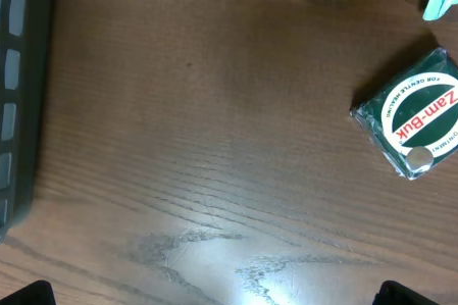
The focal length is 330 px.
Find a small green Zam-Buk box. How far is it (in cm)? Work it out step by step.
Location: (427, 113)
Opposite edges: (396, 79), (450, 153)
Span in pixels = sqrt((450 - 396)^2 + (153 - 79)^2) = 92 px
Real span ≈ 6.1 cm
Depth = focal length * real span / span in pixels = 330 * 6.1 / 92 = 21.9 cm
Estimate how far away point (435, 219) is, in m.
0.248
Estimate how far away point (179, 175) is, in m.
0.277
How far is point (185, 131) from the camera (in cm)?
26.9
